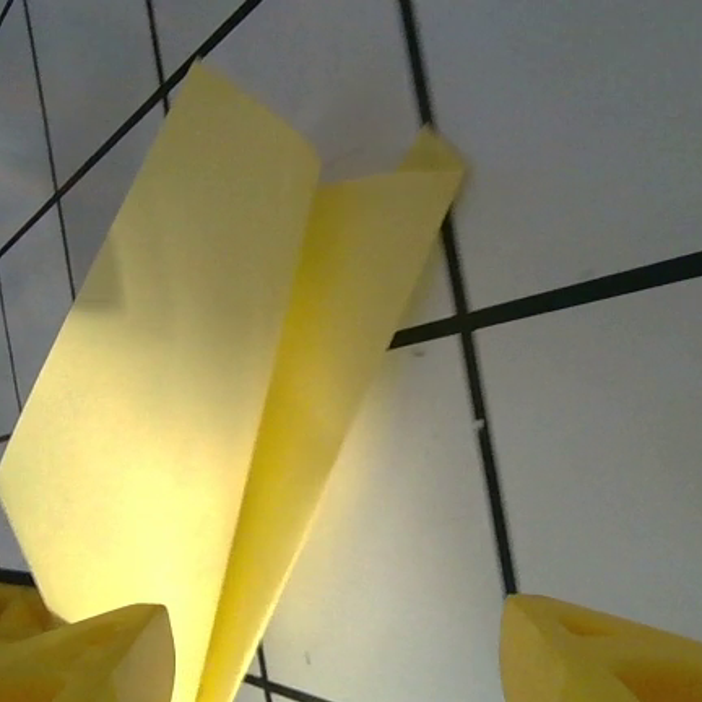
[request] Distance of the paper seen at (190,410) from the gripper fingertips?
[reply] I'd put it at 2.4 inches.
